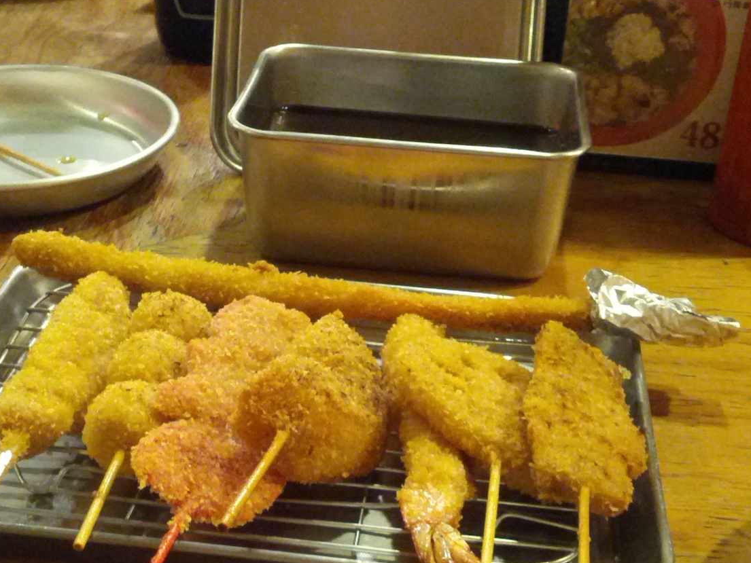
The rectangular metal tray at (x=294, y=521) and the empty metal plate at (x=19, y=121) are 12.4 inches apart.
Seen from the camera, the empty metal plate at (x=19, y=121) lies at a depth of 23.9 inches.
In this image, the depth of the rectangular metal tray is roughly 14.7 inches.
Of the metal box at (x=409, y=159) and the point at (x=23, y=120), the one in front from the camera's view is the metal box at (x=409, y=159).
